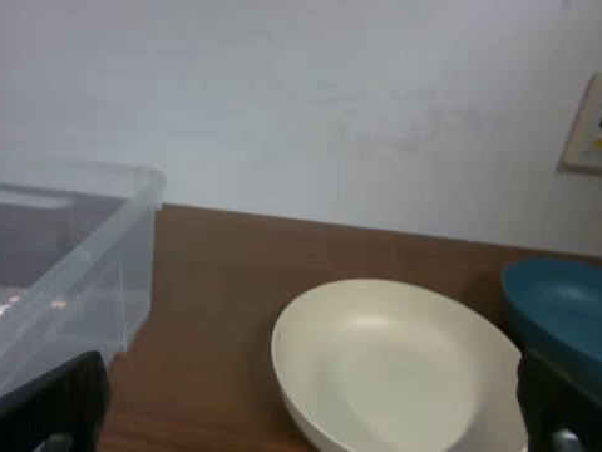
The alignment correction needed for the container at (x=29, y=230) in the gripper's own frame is 26 centimeters to the left and 9 centimeters down.
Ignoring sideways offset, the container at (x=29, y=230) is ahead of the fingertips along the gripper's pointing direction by 28 centimeters.
